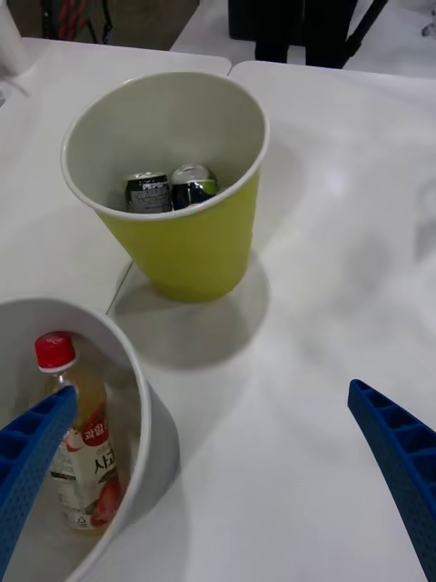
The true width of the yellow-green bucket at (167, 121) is 7.5 inches.
